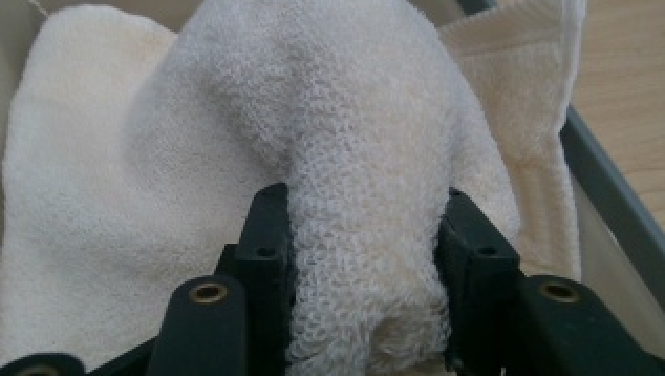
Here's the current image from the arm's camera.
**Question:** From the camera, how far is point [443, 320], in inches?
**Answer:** 3.3in

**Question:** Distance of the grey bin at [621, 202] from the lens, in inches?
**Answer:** 5.4in

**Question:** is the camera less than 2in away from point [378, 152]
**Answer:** no

